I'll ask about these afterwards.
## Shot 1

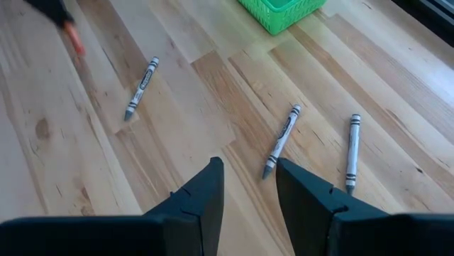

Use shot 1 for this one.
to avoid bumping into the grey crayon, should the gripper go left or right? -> right
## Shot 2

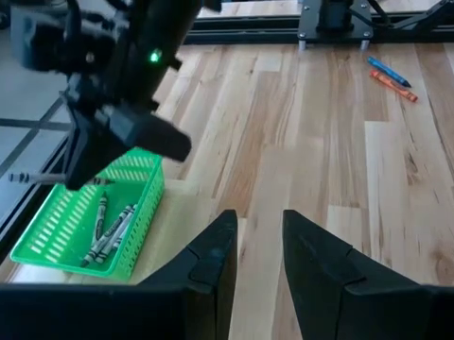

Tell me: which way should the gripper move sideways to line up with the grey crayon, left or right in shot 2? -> left
